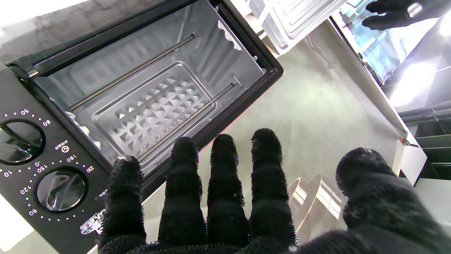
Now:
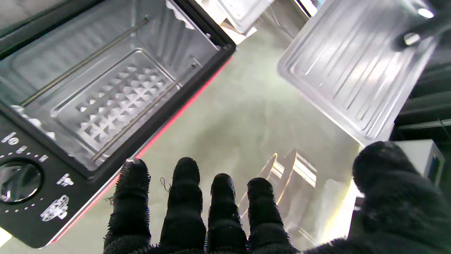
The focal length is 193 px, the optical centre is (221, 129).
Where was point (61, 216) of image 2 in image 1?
[99, 231]
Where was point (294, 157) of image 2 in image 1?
[318, 184]
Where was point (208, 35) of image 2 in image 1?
[255, 57]
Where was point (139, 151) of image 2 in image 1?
hidden
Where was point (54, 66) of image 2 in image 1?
[102, 73]
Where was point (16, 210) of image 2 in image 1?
[58, 219]
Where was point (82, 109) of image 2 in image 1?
[121, 116]
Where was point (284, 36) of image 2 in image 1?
[317, 57]
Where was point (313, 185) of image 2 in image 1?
[337, 216]
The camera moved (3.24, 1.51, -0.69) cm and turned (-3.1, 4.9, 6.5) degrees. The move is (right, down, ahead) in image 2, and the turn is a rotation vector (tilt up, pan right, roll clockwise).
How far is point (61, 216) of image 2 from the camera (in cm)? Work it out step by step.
In image 1: (99, 231)
Lens distortion: small
Corrected for the turn = (99, 231) rotated by (3.1, -4.9, -6.5) degrees = (91, 238)
Shift in x = 91 − 61 = 30 px
Pixels from centre = 91 − 221 = -130 px
Depth = (focal length × move right − pixels from centre × move ahead) / shift = (193 × 3.24 − (-130) × (-0.69)) / 30 = (625.32 − 89.7) / 30 = 535.62 / 30 = 17.9 cm
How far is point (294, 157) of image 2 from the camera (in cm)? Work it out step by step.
In image 1: (318, 184)
Lens distortion: small
Corrected for the turn = (318, 184) rotated by (3.1, -4.9, -6.5) degrees = (302, 161)
Shift in x = 302 − 294 = 8 px, too small to triangulate
Depth by eye ≈ 85.1 cm
